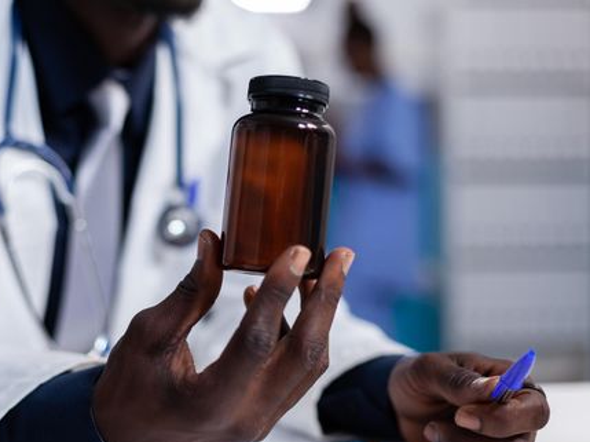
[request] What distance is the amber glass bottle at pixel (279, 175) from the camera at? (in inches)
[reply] ~29.1 in.
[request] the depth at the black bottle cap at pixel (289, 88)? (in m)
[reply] ~0.739 m.
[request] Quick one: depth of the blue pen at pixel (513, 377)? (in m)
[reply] ~0.826 m.
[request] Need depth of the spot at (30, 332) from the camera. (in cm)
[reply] ~115.5 cm.
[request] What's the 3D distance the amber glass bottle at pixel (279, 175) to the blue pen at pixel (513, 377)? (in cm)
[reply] ~20.9 cm.
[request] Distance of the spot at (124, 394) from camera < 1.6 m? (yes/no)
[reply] Yes.
